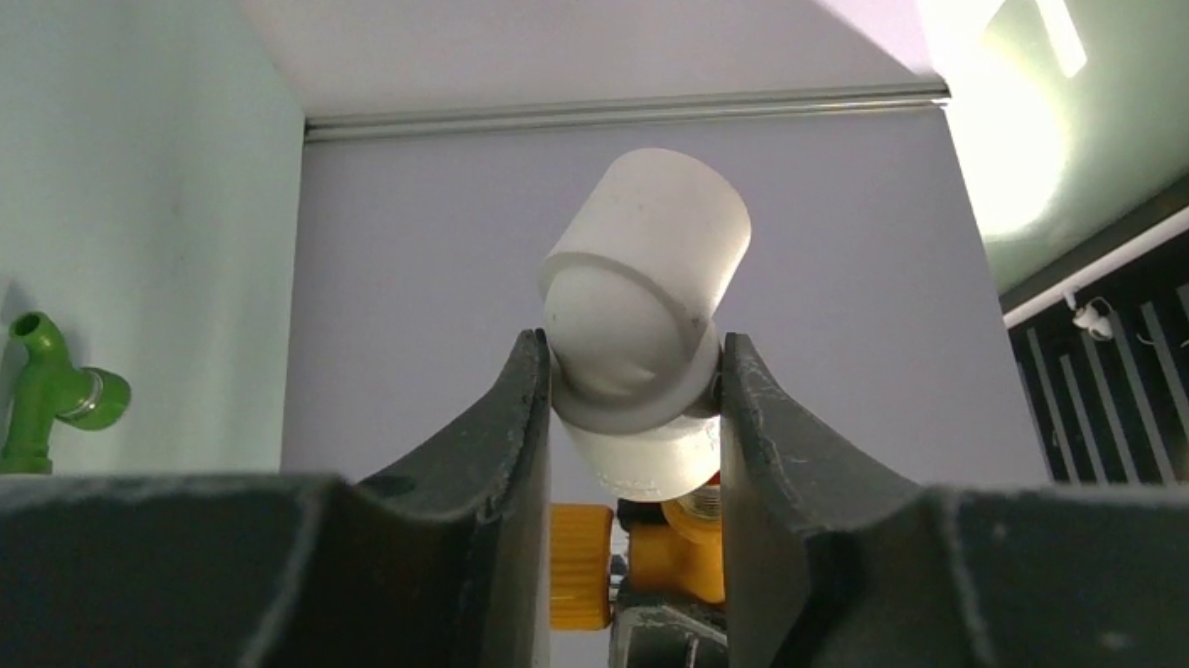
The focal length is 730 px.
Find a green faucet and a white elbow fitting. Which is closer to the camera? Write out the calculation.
Green faucet: at (78, 397), depth ~ 44.6 cm
White elbow fitting: at (645, 255), depth ~ 12.5 cm
Comparison: 12.5 < 44.6
Closer to the camera: white elbow fitting
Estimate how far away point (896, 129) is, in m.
1.14
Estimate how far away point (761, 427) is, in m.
0.10
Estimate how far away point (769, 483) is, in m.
0.08
